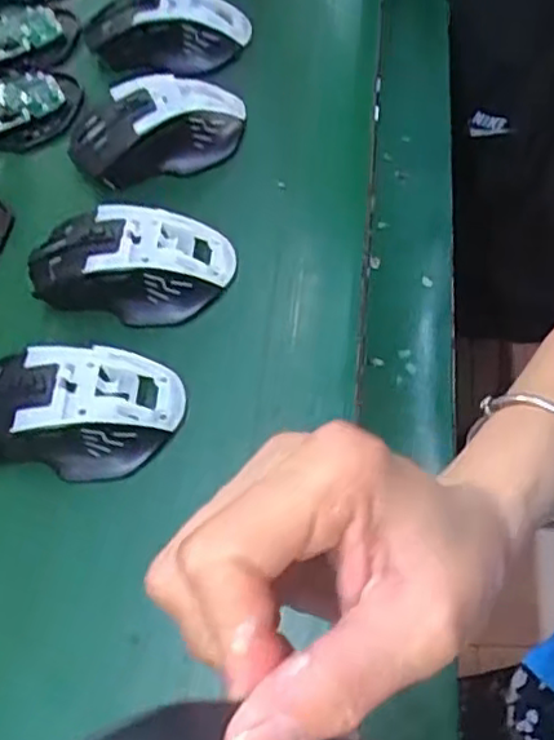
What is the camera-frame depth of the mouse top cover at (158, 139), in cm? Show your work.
Edges: (69, 146), (246, 109)
Physical size parallel to the image plane ≈ 11.8 cm
Size in the image = √((246 − 69)² + (146 − 109)²) = 181 px
Focal length ≈ 770 px
Depth = focal length × physical size ÷ size in the image = 770 × 11.8 ÷ 181 = 50.2 cm
